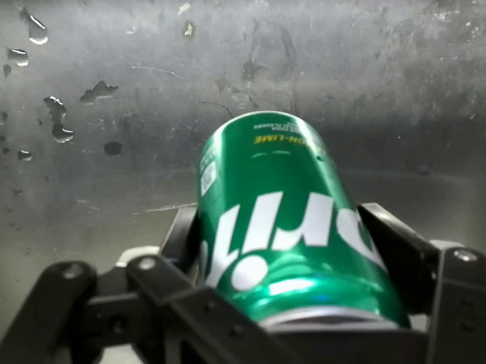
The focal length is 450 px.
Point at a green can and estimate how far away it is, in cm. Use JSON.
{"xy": [289, 261], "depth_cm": 12.0}
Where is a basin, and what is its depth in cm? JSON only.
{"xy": [420, 55], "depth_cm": 27.3}
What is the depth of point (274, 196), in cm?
14.0
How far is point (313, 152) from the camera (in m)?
0.161
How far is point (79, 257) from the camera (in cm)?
35.1
